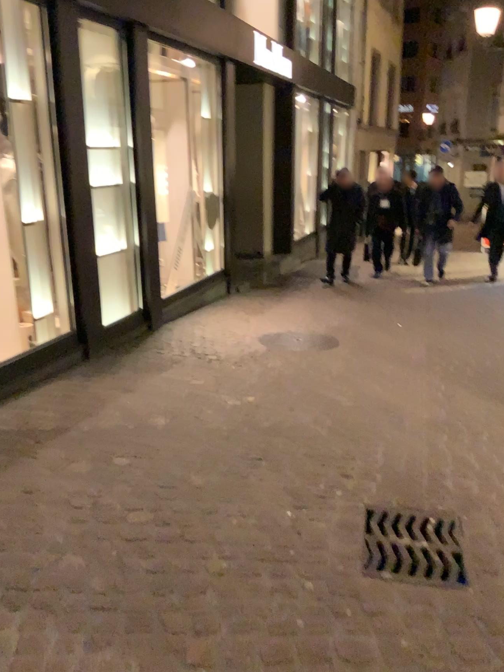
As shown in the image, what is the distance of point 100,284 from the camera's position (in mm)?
4763

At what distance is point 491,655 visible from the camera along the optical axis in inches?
70.8

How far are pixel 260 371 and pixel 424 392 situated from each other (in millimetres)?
1136

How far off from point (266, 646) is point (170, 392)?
2312 millimetres

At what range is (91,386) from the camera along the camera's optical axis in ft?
13.3

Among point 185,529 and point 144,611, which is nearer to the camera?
point 144,611

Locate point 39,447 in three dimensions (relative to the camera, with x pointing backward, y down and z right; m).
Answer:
(-3.13, 0.57, -1.08)

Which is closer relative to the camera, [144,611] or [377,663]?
[377,663]

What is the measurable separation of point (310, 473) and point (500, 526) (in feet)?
2.78

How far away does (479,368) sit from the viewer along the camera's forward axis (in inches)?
185

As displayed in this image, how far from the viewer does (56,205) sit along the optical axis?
4403mm

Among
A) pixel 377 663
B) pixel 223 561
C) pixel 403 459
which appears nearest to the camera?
pixel 377 663

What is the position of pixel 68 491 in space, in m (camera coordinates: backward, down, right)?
(-2.70, 0.68, -0.80)

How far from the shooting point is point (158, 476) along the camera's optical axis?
286cm

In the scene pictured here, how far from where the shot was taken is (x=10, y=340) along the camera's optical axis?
414cm

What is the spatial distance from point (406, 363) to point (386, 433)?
1462 millimetres

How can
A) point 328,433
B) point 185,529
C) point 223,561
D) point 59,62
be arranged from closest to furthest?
1. point 223,561
2. point 185,529
3. point 328,433
4. point 59,62

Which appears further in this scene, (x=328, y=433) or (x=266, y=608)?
(x=328, y=433)

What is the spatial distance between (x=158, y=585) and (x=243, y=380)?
2.25 m

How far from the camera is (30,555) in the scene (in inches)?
87.7

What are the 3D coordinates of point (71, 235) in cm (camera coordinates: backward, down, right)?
(-444, -73, -130)

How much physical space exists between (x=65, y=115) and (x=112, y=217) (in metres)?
0.82

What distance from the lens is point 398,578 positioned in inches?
85.8
